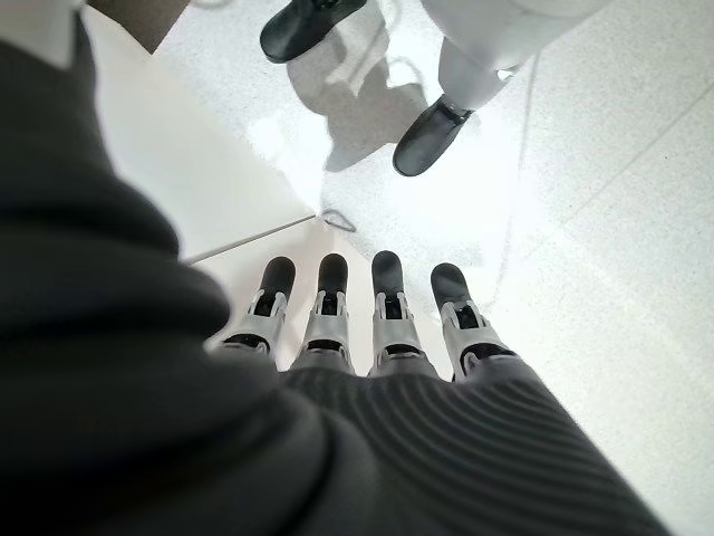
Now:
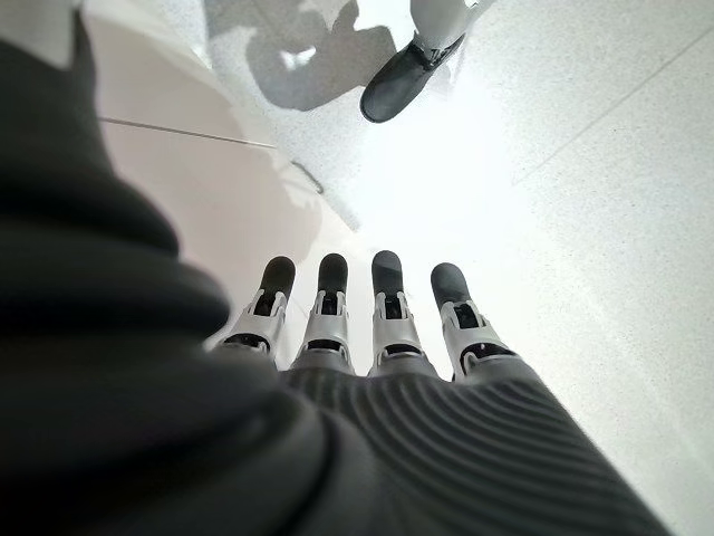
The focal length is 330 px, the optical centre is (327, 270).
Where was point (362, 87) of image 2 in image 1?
[393, 145]
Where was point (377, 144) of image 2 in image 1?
[412, 196]
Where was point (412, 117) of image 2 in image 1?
[445, 168]
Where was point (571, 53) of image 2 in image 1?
[607, 87]
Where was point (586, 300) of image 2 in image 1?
[661, 339]
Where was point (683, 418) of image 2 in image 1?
out of view
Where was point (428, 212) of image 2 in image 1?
[473, 258]
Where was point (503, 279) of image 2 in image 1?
[564, 322]
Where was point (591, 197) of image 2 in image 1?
[651, 228]
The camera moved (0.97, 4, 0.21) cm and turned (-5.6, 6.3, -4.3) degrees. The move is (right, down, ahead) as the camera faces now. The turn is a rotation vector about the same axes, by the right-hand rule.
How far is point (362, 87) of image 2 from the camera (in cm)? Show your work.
In image 1: (393, 145)
Lens distortion: small
Corrected for the turn = (393, 145) rotated by (5.6, -6.3, 4.3) degrees = (368, 113)
Shift in y = 113 − 87 = 26 px
Pixels from centre = 113 − 270 = -157 px
Depth = (focal length × move down − pixels from centre × move ahead) / shift = (330 × 4 − (-157) × 0.21) / 26 = (1320 − (-32.97)) / 26 = 1352.97 / 26 = 52.0 cm
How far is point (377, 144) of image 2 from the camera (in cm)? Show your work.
In image 1: (412, 196)
Lens distortion: small
Corrected for the turn = (412, 196) rotated by (5.6, -6.3, 4.3) degrees = (382, 169)
Shift in y = 169 − 144 = 25 px
Pixels from centre = 169 − 270 = -101 px
Depth = (focal length × move down − pixels from centre × move ahead) / shift = (330 × 4 − (-101) × 0.21) / 25 = (1320 − (-21.21)) / 25 = 1341.21 / 25 = 53.6 cm
